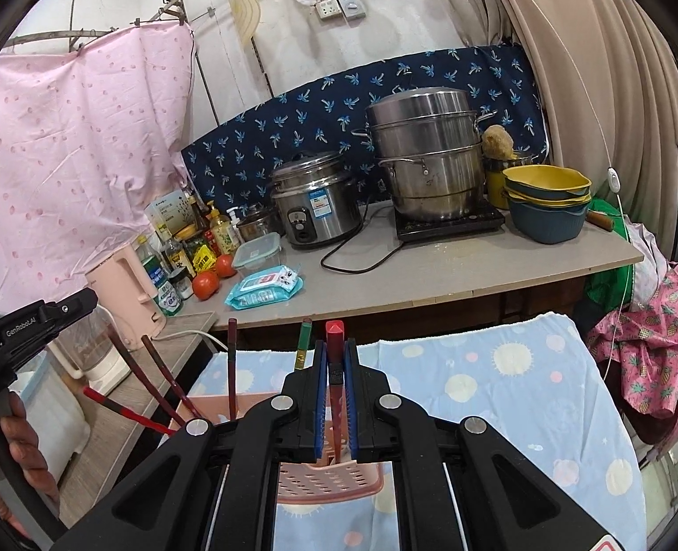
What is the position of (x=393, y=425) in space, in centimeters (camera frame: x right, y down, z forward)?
(1.5, 4.2, 6.8)

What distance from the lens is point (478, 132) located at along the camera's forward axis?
20.97 inches

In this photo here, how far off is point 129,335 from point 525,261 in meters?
0.926

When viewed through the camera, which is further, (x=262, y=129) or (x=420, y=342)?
(x=262, y=129)

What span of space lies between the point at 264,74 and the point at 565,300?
1311mm

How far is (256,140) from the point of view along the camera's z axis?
36.71 inches

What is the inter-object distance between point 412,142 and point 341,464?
1.959 ft

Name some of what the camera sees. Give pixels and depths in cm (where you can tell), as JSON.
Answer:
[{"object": "pointed red cap", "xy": [335, 333], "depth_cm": 10.9}, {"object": "green-topped chopstick", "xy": [303, 346]}, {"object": "pink perforated plastic utensil holder", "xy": [329, 481], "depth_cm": 20.3}]

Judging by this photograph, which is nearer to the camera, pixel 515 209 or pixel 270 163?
pixel 515 209

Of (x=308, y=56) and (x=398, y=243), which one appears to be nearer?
(x=398, y=243)

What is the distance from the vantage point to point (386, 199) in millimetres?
1029

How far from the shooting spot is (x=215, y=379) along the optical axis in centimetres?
45.2

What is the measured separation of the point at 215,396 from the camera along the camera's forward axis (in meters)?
0.231

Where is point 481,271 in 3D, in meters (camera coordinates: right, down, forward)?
(0.280, -0.008, 0.490)

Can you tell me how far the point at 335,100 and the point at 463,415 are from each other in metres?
0.954

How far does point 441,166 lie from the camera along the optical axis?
0.544 metres

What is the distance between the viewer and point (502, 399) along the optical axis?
0.916 feet

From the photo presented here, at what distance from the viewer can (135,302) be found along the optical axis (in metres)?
0.537
